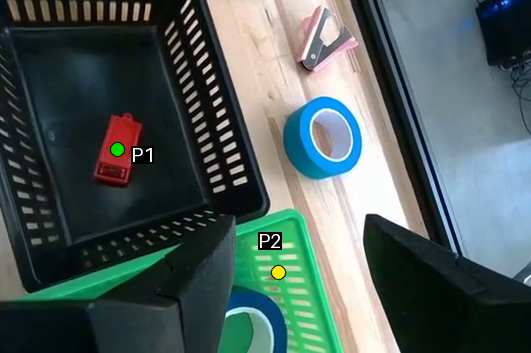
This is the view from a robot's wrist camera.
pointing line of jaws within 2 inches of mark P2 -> No.
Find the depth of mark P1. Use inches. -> 6.9 inches.
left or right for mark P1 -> Left.
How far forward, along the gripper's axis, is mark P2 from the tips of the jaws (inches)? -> 2.9 inches.
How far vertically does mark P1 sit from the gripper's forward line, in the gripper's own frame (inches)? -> Up: 0.2 inches.
